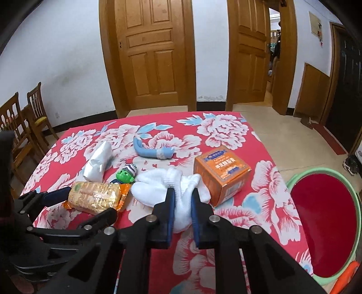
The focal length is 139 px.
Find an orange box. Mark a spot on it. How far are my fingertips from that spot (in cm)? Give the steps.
Where the fingertips would meet: at (182, 195), depth ≈ 12.9 cm
Orange box: at (223, 171), depth ≈ 13.0 cm
Forward = object depth − fingertip depth = 13.0 − 12.9 = 0.1 cm
Right of the fingertips ≈ 4.0 cm
Down from the fingertips ≈ -2.2 cm
Distance = √(forward² + right² + down²) = √(0.1² + 4.0² + (-2.2)²) = 4.6 cm
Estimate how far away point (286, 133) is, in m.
1.197
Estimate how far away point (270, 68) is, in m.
1.981
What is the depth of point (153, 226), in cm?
7.1
